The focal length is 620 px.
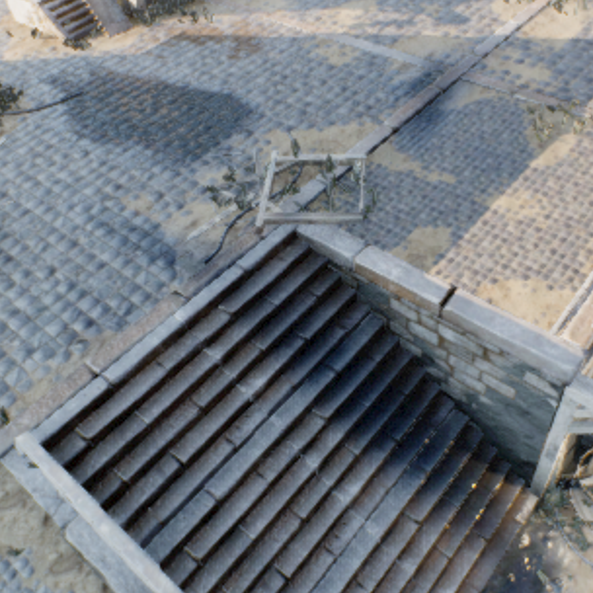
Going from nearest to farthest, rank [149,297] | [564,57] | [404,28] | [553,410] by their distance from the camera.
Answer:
[553,410]
[149,297]
[564,57]
[404,28]

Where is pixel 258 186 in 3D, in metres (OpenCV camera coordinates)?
(-0.58, -1.72, 9.65)

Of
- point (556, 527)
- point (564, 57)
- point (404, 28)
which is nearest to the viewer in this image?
point (556, 527)

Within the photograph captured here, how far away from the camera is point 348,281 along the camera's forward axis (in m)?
8.96

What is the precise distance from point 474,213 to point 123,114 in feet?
22.0

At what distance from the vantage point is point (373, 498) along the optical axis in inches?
325

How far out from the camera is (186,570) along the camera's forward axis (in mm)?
7182

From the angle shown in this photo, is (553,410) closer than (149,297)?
Yes

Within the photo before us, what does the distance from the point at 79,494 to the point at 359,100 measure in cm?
821

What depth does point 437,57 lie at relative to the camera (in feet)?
38.3

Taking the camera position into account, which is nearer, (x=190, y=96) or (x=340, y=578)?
(x=340, y=578)

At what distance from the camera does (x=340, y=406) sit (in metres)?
8.44

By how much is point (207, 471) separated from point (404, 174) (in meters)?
5.18

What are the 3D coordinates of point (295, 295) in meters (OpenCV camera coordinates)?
(0.00, -0.02, 8.74)

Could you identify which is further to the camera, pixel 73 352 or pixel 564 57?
pixel 564 57

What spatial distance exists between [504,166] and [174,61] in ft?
23.4

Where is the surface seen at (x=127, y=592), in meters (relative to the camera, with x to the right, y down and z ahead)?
(-1.53, 2.69, 5.85)

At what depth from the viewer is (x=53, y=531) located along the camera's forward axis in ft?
20.8

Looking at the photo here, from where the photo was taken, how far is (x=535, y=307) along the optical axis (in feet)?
24.7

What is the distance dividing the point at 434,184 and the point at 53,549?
678 centimetres

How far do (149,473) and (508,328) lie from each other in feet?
14.9

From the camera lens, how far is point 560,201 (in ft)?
28.6

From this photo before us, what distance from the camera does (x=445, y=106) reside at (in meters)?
10.6
